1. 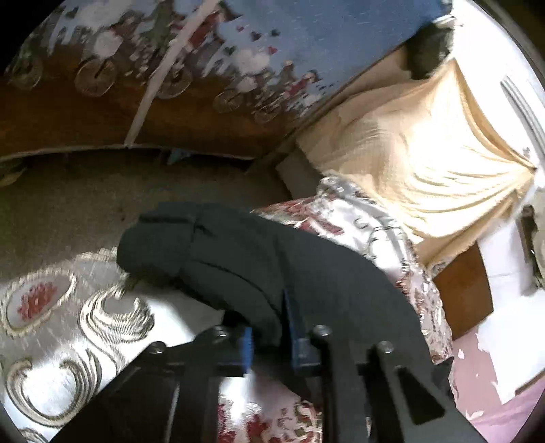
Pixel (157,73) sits 31.7 cm from the camera.
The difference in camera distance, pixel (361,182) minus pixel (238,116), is 25.4 cm.
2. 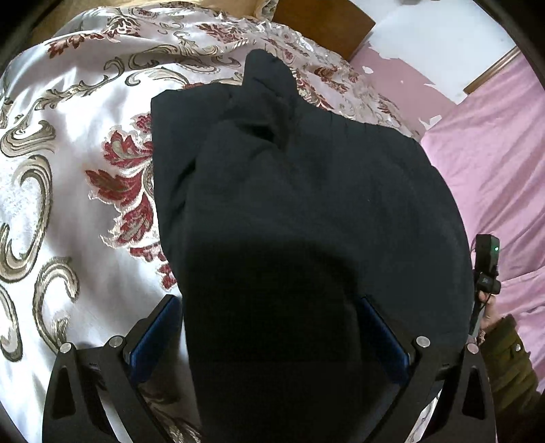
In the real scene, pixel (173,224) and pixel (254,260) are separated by 5.0 cm, point to point.
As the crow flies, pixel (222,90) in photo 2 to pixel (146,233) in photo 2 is 11.0 cm.
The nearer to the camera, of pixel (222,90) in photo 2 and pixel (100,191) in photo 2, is pixel (100,191) in photo 2.
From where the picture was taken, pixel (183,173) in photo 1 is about 69.5 cm away.
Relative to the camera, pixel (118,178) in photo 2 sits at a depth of 10.7 cm.
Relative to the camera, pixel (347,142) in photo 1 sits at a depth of 90.1 cm.
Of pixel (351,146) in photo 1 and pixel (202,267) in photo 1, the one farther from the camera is pixel (351,146) in photo 1.
